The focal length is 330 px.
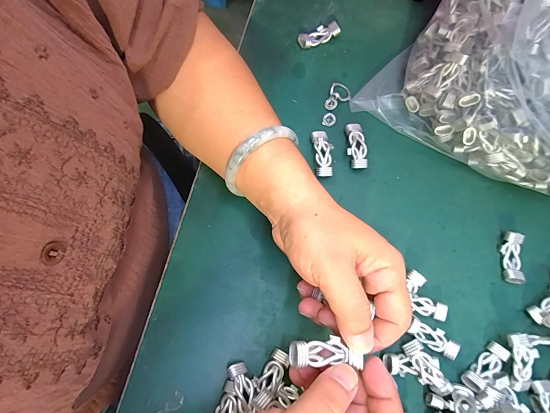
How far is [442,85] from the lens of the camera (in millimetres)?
312

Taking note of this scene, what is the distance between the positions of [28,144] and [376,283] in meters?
0.210

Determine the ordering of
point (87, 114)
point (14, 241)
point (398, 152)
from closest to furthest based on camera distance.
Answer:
point (14, 241) < point (87, 114) < point (398, 152)

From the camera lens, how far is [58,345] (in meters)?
0.176

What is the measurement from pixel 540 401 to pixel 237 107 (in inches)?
12.95

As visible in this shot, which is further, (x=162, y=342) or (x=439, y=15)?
(x=439, y=15)

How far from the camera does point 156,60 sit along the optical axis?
0.812 ft

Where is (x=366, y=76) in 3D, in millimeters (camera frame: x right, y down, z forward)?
(95, -136, 354)

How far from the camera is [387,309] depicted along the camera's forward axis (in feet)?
0.680

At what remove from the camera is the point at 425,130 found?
33.6cm

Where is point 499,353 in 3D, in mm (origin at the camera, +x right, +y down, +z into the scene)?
(180, 119, 281)

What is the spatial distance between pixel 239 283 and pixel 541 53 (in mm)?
298

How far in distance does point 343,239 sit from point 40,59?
189 millimetres

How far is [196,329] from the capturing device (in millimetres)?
264

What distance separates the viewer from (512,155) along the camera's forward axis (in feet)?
0.985

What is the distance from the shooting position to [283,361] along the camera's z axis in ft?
0.841

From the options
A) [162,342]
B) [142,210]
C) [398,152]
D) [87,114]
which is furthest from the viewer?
[398,152]

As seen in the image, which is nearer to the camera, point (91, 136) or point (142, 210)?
point (91, 136)

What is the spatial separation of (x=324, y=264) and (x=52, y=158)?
0.526ft

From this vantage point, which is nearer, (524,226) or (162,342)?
(162,342)

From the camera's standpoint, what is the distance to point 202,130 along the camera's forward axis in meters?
0.260

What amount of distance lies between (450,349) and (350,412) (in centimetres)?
12.5

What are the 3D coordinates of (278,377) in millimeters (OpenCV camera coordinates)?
(2, 132, 253)
